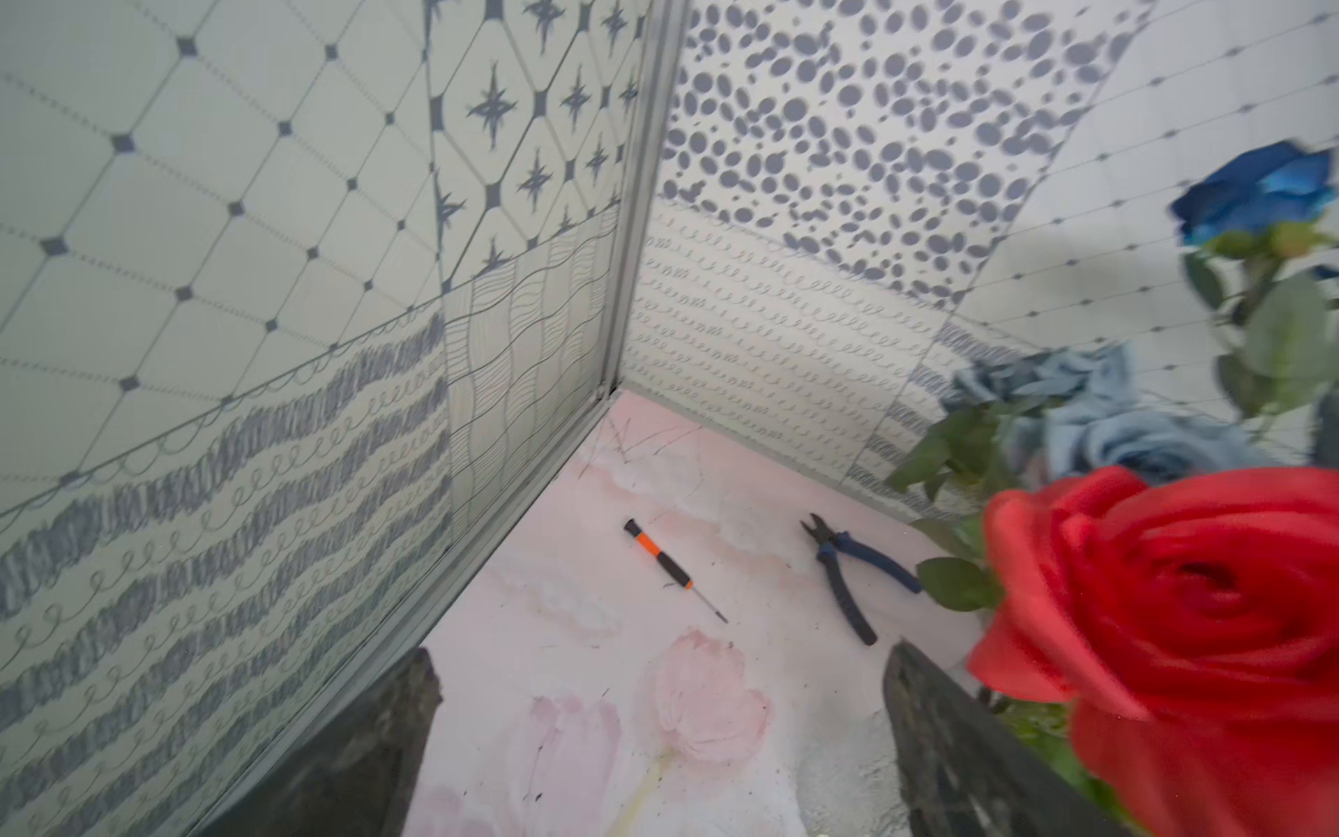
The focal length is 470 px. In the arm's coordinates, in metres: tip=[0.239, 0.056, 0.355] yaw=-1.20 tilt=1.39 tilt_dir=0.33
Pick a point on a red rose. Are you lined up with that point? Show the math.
Red rose: at (1173, 624)
Going straight down, the gripper lands: below the picture
Error right in the picture ≈ 0.113 m
Error up in the picture ≈ 0.011 m
Picture right, in the arm's axes = (cos(yaw), sin(yaw)) = (cos(-1.20), sin(-1.20)) = (0.362, -0.932)
Picture up, in the arm's axes = (-sin(yaw), cos(yaw)) = (0.932, 0.362)
Move = error right × picture right + error up × picture up = 0.113 × (0.362, -0.932) + 0.011 × (0.932, 0.362) = (0.051, -0.101) m
Goal = tip + move = (0.239, 0.056) + (0.051, -0.101) = (0.290, -0.045) m
Distance to move = √(0.051² + (-0.101)²) = 0.113 m
Lined up (within 0.02 m)? 0.113 ≥ 0.02, so no
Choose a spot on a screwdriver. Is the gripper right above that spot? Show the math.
Screwdriver: at (670, 566)
Going straight down, the gripper lands: below the picture
Error right in the picture ≈ 0.085 m
Error up in the picture ≈ 0.260 m
Picture right, in the arm's axes = (cos(yaw), sin(yaw)) = (cos(-1.20), sin(-1.20)) = (0.362, -0.932)
Picture up, in the arm's axes = (-sin(yaw), cos(yaw)) = (0.932, 0.362)
Move = error right × picture right + error up × picture up = 0.085 × (0.362, -0.932) + 0.260 × (0.932, 0.362) = (0.273, 0.015) m
Goal = tip + move = (0.239, 0.056) + (0.273, 0.015) = (0.512, 0.071) m
Distance to move = √(0.273² + 0.015²) = 0.273 m
Lined up (within 0.02 m)? 0.273 ≥ 0.02, so no
